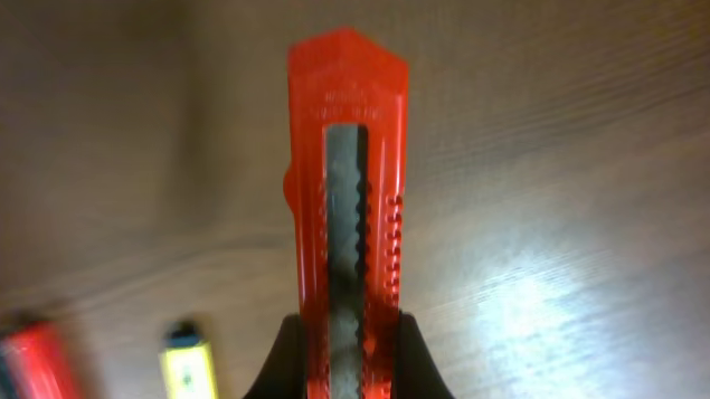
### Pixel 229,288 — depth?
In this image, the depth of pixel 229,288 is roughly 0.244 m.

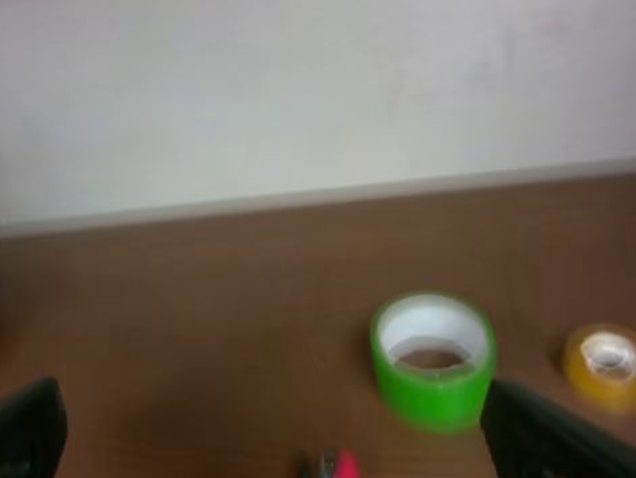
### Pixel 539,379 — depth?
In this image, the depth of pixel 539,379 is roughly 0.350 m.

